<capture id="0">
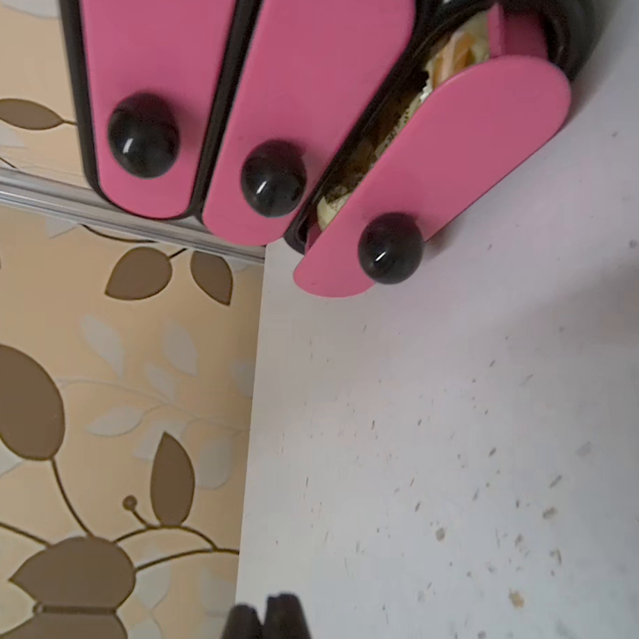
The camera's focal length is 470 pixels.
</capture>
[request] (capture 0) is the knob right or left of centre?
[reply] left
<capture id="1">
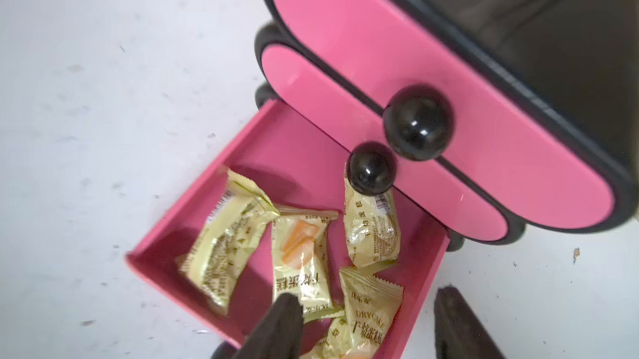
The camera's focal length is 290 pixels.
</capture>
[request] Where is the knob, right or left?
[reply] right
